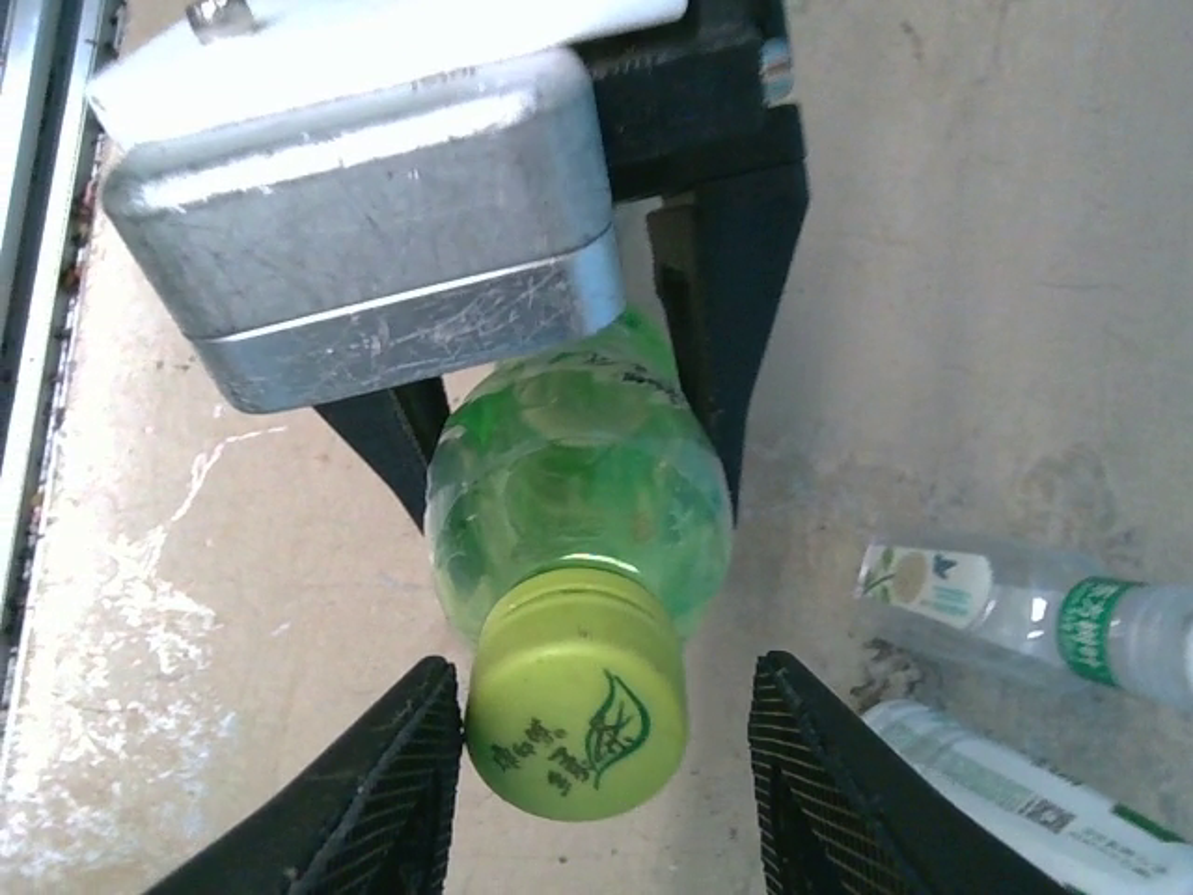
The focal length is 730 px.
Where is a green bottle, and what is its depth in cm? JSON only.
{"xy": [582, 517], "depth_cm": 12.0}
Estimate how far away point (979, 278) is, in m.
0.41
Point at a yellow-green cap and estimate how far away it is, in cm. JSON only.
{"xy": [578, 698], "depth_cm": 9.0}
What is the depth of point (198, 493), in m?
0.29
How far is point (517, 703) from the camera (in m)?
0.09
